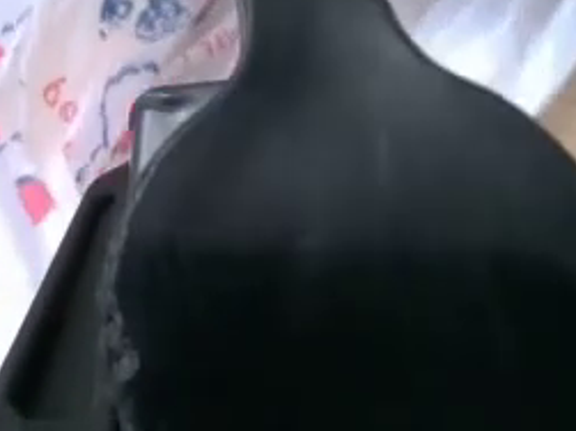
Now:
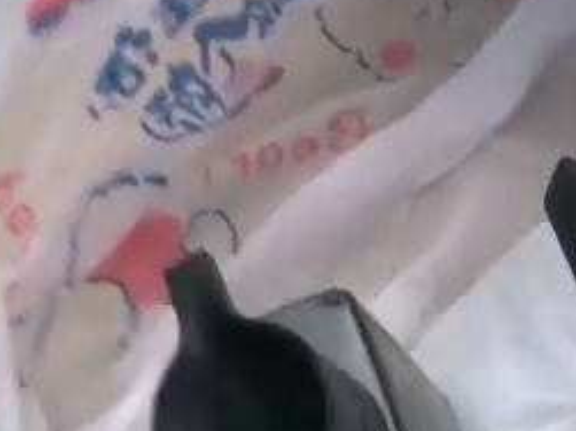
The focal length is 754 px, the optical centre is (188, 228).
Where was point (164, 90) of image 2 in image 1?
[146, 10]
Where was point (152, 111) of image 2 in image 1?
[141, 24]
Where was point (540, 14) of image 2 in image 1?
out of view
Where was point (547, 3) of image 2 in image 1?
out of view
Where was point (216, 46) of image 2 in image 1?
out of view
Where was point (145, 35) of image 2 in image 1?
out of view
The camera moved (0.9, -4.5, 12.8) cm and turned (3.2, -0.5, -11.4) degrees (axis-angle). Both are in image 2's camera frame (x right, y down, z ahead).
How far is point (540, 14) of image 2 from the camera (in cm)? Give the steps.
Match in image 1: out of view, so can't triangulate
Depth: about 24.2 cm
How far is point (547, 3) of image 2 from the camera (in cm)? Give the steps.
Match in image 1: out of view, so can't triangulate
Depth: about 24.0 cm
